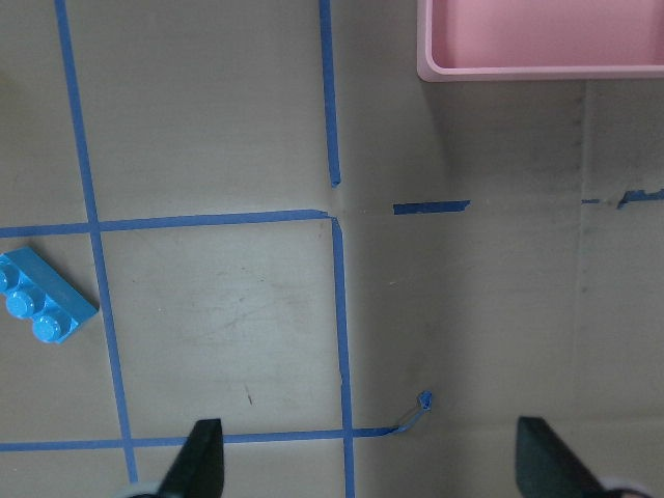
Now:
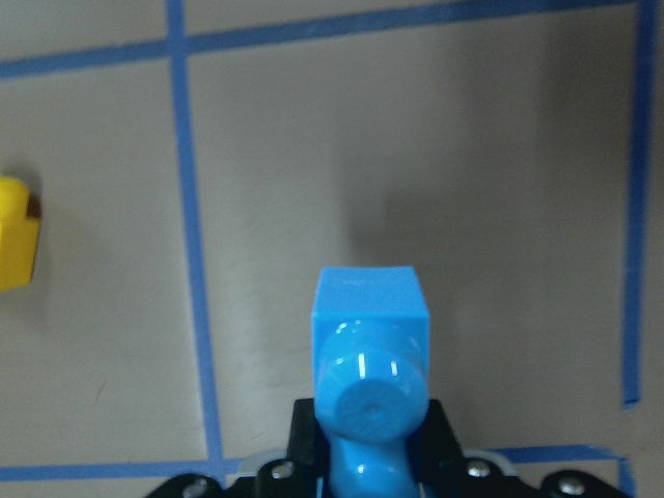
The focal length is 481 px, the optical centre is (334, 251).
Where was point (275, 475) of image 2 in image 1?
on the gripper
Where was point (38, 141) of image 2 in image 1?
out of view
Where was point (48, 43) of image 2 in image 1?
out of view
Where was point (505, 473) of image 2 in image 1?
on the gripper
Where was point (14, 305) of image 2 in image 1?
out of view
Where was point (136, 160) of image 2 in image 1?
out of view
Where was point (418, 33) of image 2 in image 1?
out of view
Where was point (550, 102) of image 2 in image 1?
out of view
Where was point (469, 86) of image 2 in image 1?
out of view
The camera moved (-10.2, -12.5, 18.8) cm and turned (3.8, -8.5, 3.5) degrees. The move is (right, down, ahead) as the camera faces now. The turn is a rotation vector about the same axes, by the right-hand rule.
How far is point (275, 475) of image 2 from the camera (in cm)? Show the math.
In image 1: it moves with the camera, so can't triangulate
Depth by eye ≈ 10.9 cm
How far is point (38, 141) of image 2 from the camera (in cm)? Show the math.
In image 1: out of view, so can't triangulate
Depth by eye ≈ 29.1 cm
